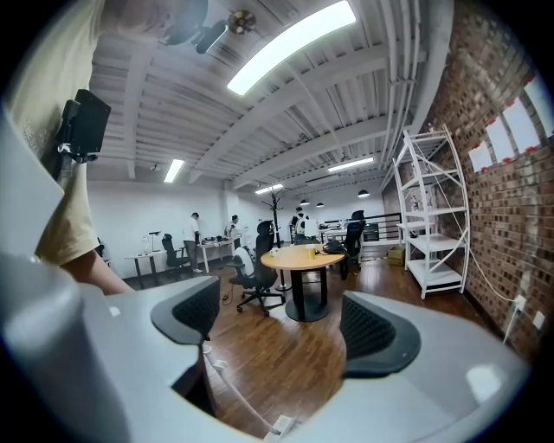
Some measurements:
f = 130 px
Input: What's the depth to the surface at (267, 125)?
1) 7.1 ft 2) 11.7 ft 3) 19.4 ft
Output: 1
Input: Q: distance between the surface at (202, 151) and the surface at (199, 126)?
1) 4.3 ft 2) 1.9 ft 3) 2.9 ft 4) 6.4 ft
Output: 3
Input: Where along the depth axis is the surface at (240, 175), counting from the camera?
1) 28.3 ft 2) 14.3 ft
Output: 2
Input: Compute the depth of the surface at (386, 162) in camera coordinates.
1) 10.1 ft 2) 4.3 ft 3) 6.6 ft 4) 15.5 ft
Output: 1
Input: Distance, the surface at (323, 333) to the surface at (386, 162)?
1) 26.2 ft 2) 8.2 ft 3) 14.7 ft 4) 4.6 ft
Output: 3
